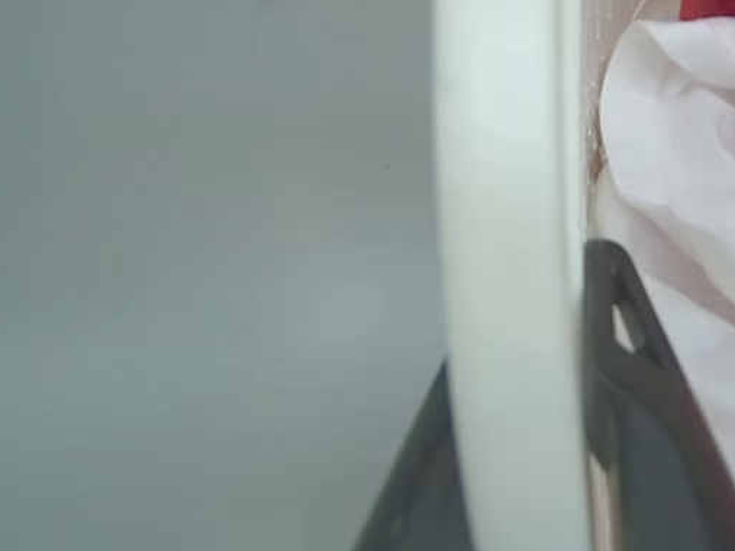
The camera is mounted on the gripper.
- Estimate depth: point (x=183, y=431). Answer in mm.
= 432
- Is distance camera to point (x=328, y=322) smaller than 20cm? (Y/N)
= N
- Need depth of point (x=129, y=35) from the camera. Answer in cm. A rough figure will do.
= 46
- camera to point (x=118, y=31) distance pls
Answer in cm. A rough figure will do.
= 46
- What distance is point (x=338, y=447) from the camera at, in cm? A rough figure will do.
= 38
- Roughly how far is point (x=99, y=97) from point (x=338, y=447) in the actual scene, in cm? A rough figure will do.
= 25
